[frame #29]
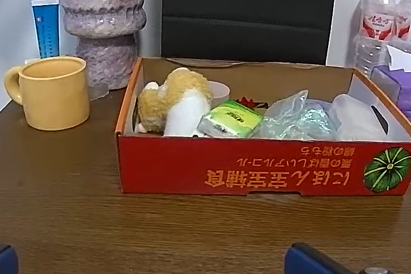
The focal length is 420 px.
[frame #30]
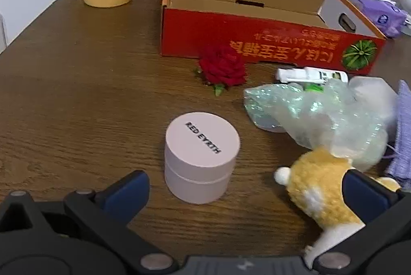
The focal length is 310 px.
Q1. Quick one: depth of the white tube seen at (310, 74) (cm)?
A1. 38.0

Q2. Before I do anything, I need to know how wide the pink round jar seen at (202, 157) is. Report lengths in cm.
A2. 5.2

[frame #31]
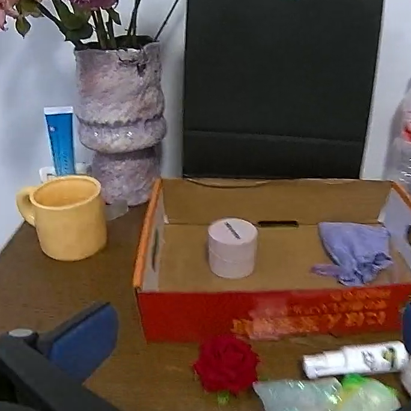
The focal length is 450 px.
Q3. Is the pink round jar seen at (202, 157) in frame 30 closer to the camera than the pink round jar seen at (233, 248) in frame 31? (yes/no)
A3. Yes.

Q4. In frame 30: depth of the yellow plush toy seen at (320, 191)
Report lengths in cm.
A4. 21.5

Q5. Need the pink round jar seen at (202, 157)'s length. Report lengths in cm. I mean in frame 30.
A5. 7.3

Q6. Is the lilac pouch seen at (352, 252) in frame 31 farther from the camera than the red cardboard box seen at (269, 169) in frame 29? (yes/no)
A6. Yes.

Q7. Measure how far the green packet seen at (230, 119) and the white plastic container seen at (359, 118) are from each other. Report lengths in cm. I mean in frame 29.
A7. 17.2

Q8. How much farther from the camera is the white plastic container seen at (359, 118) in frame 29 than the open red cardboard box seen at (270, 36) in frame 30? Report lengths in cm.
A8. 7.7

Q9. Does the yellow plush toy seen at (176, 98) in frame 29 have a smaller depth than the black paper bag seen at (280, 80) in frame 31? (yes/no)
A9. Yes.

